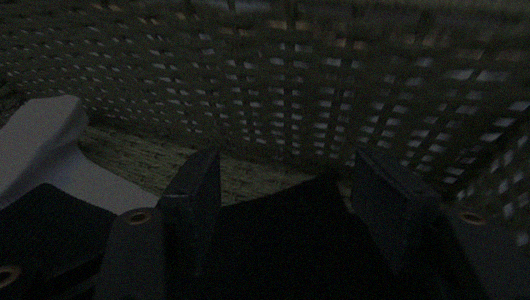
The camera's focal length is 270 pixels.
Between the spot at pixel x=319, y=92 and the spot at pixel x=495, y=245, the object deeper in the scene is the spot at pixel x=319, y=92.
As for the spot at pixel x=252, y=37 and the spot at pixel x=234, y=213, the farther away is the spot at pixel x=234, y=213.
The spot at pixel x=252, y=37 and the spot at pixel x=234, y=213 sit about 10.7 centimeters from each other.
